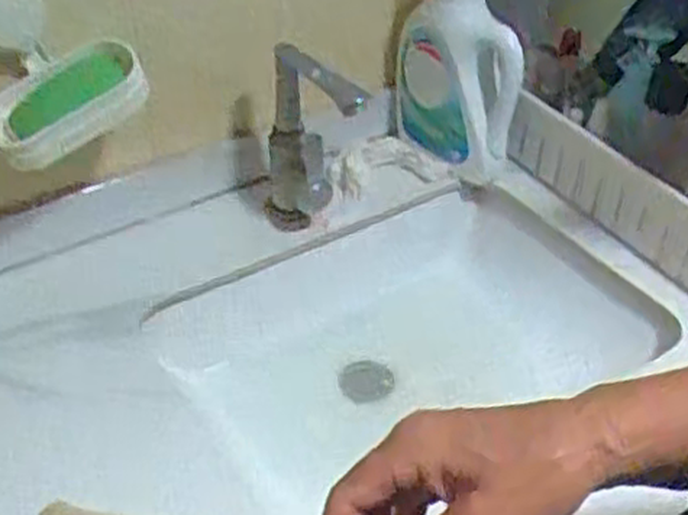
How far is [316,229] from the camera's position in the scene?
91.9 centimetres

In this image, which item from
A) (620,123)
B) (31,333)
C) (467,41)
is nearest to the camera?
(31,333)

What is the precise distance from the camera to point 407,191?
0.978 m

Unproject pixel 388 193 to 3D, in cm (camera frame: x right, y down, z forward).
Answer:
(5.1, -7.3, 97.1)

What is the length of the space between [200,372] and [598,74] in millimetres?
572

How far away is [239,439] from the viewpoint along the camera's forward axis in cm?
95.0

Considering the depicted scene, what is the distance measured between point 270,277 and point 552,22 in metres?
0.438

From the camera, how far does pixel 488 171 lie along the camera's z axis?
0.994 m

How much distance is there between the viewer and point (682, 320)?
2.768 feet

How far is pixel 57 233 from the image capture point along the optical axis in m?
0.862

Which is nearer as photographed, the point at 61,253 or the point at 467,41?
the point at 61,253

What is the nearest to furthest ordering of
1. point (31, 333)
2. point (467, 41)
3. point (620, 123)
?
point (31, 333) < point (620, 123) < point (467, 41)

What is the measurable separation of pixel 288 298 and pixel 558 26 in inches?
17.47

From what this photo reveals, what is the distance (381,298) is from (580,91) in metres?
0.328

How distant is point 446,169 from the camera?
3.225 feet

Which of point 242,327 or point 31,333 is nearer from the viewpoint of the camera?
point 31,333

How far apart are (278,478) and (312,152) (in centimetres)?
37.4

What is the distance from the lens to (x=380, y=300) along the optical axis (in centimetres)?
100.0

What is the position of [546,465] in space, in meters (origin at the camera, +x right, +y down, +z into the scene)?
(0.087, 0.089, 0.369)

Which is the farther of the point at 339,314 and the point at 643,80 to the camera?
the point at 339,314

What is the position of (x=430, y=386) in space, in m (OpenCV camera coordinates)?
(0.108, 0.162, 1.075)

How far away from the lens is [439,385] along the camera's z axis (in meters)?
1.082

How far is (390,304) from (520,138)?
24.3cm
